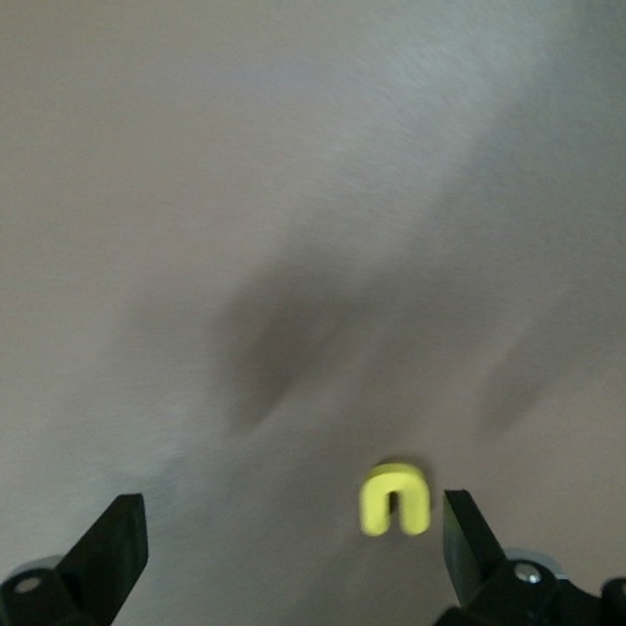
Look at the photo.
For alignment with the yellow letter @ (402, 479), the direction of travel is right.
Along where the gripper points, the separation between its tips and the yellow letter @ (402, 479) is 2 centimetres.
